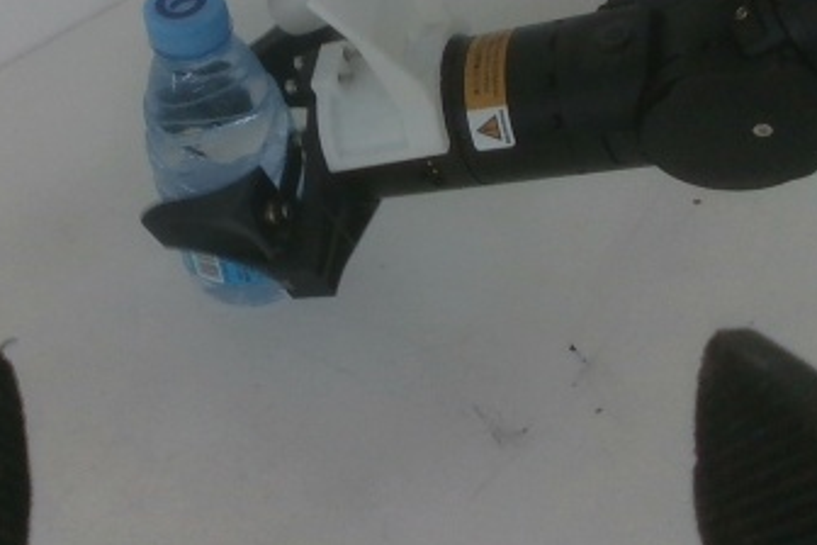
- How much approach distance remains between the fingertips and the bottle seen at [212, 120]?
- The bottle seen at [212, 120]: 29.8cm.
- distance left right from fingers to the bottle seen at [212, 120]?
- My estimate is 4.7cm left.
